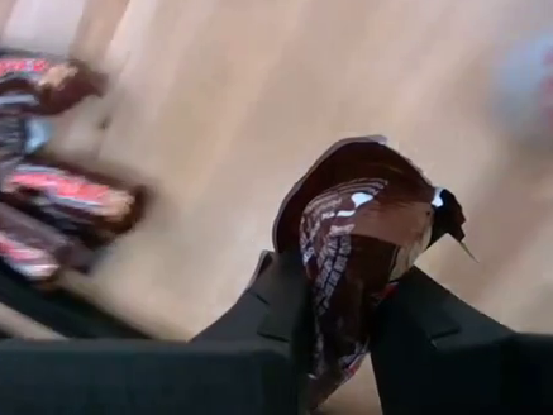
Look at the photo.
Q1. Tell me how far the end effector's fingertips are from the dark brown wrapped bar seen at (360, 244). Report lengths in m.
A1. 0.037 m

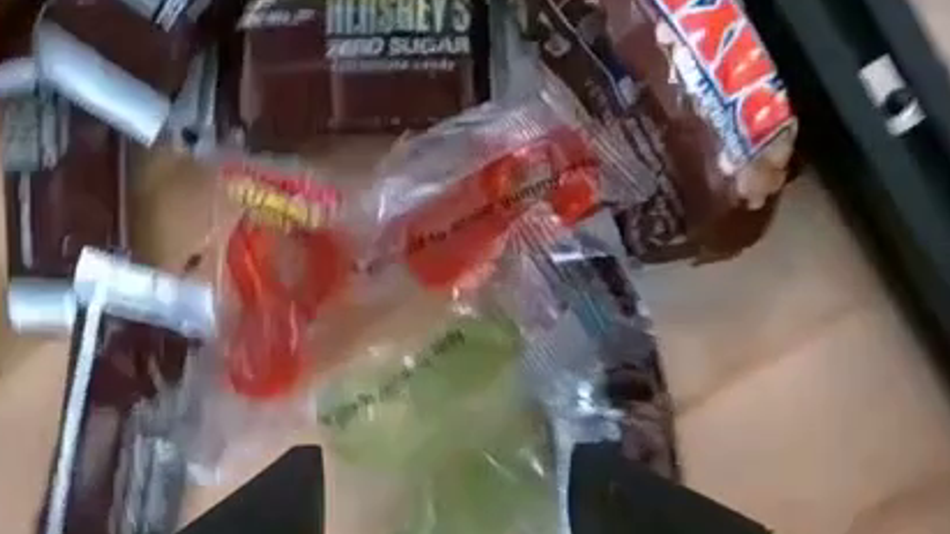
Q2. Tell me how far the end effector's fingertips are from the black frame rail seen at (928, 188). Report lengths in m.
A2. 0.107 m

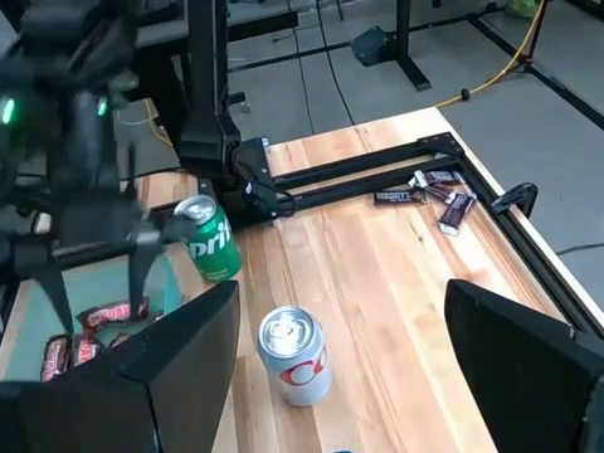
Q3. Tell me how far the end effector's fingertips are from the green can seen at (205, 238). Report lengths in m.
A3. 0.425 m

